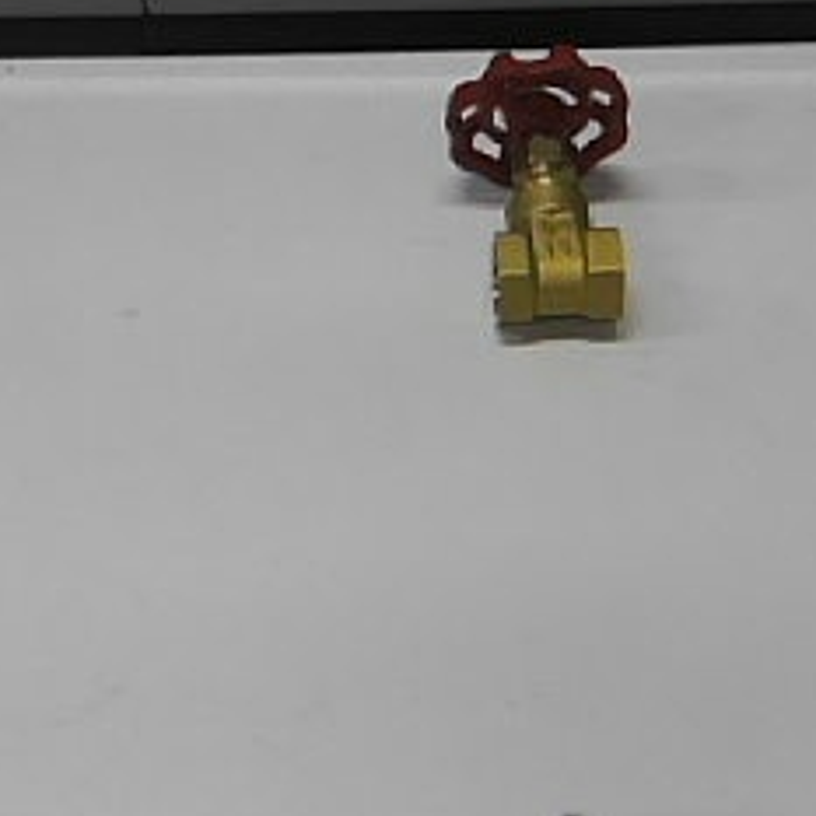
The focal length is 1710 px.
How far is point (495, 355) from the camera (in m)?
0.460
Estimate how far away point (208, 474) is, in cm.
43.0
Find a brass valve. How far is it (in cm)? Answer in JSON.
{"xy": [537, 127], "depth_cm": 47.8}
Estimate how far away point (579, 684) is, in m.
0.392
